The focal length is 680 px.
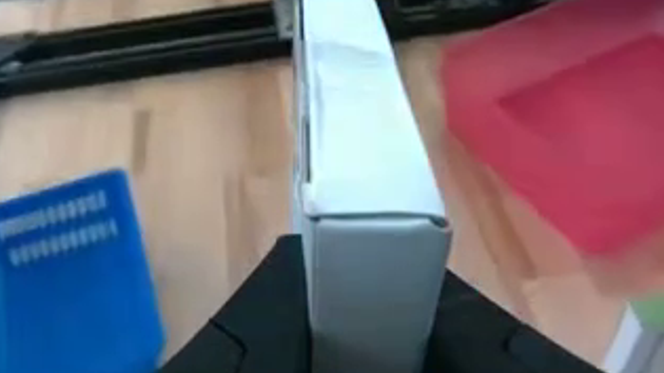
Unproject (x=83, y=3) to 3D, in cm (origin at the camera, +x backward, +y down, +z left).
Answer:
(-73.6, -20.5, 27.9)

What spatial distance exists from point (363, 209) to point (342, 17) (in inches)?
2.19

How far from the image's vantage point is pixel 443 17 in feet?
2.121

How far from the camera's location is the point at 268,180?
1.771ft

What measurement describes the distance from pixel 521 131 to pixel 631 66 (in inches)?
7.89

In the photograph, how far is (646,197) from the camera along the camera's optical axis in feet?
1.455

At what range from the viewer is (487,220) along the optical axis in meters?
0.503

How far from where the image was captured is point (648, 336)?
35.2 centimetres

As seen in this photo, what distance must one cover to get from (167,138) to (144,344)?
0.214 m

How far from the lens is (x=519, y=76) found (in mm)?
584

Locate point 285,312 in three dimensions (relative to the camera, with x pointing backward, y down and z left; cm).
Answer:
(-7.8, 1.4, 0.5)

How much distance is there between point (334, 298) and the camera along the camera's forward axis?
0.076 m

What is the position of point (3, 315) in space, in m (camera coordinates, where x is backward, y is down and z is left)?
(-0.448, 0.086, 0.221)

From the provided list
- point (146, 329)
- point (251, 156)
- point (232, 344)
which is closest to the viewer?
point (232, 344)

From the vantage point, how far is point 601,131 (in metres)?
0.555

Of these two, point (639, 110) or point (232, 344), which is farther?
point (639, 110)

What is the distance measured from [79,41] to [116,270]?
300 mm

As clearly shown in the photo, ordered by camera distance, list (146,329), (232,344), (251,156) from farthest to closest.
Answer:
(251,156), (146,329), (232,344)

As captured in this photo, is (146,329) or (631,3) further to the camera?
(631,3)

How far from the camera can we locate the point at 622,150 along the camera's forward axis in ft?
1.770

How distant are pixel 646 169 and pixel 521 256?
128mm

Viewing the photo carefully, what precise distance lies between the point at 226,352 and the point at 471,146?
19.58 inches
